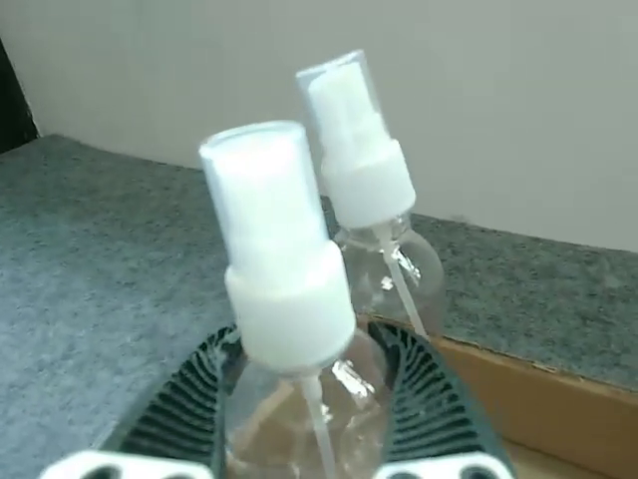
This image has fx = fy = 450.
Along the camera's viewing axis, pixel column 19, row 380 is 0.224 m out.
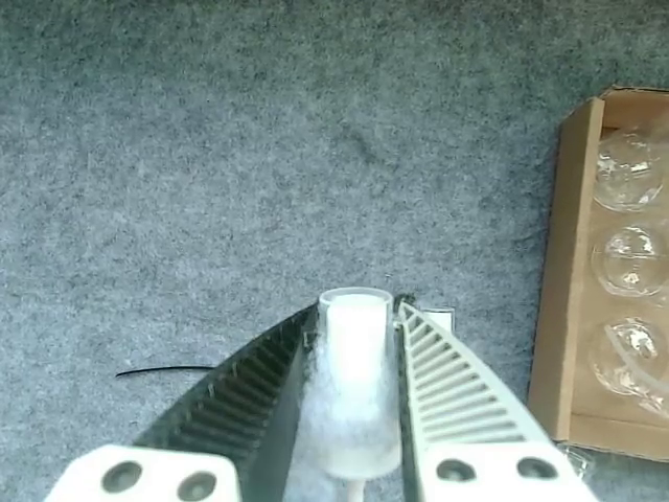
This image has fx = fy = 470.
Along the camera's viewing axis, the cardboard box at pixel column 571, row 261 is 0.207 m out.
